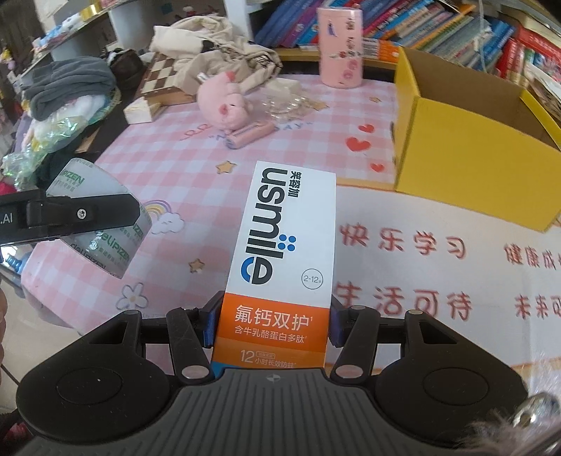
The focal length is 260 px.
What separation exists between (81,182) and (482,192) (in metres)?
0.352

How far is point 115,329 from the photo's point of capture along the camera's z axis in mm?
73

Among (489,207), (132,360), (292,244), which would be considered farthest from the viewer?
(489,207)

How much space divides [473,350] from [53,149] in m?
0.647

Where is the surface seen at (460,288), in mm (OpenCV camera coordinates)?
(177, 51, 194)

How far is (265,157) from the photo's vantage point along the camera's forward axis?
1.088ft

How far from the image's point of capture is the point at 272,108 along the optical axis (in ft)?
1.263

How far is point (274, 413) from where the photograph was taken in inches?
1.72

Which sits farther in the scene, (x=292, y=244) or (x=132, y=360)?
(x=292, y=244)

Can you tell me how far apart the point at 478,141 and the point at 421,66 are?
0.214 metres

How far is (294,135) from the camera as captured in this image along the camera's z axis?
1.161ft

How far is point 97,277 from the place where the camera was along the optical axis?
0.255 meters

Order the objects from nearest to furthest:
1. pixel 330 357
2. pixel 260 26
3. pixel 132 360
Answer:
pixel 132 360
pixel 330 357
pixel 260 26

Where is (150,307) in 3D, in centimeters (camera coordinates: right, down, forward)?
(-11.6, 7.1, 22.7)

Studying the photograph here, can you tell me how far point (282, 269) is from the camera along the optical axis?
0.119 m

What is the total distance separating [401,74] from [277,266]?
31.7 cm

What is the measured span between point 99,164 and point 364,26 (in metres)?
0.633

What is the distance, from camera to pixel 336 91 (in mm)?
434

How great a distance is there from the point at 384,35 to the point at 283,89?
12.48 inches

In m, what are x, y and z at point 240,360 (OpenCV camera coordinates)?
(-0.013, 0.054, 0.102)

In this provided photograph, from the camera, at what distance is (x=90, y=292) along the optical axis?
24.4 centimetres

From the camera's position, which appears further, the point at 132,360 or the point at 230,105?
the point at 230,105

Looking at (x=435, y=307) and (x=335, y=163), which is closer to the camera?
(x=435, y=307)
